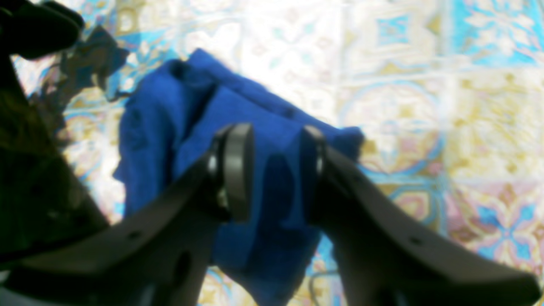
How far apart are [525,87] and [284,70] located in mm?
197

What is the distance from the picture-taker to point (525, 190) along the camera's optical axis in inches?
7.05

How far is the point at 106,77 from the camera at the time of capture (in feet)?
0.936

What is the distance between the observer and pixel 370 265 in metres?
0.064

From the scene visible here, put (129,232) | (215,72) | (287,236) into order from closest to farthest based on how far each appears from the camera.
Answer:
(129,232), (287,236), (215,72)

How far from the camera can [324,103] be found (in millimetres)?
220

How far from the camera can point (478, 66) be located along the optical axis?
190mm

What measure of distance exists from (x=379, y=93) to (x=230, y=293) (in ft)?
0.789

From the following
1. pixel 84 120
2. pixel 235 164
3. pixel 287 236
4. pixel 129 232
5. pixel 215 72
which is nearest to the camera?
pixel 129 232

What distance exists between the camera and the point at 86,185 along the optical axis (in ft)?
0.936

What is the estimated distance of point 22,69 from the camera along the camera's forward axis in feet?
1.054

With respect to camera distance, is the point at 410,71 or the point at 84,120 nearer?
the point at 410,71

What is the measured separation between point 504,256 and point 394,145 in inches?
4.71

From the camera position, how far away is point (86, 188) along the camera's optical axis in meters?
0.286

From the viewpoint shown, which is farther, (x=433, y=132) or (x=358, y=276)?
(x=433, y=132)

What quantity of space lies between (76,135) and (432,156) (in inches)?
15.59

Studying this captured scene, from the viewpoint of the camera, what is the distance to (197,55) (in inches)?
9.86

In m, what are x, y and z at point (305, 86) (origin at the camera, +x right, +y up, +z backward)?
(0.032, 0.065, -0.225)

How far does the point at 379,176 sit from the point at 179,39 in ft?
0.837

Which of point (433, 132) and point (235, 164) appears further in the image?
point (433, 132)

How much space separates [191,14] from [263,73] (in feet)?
0.374

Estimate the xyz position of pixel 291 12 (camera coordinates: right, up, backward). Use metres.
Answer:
(0.019, 0.140, -0.231)

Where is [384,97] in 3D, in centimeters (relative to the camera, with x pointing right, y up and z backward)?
(10.0, 5.0, -20.7)
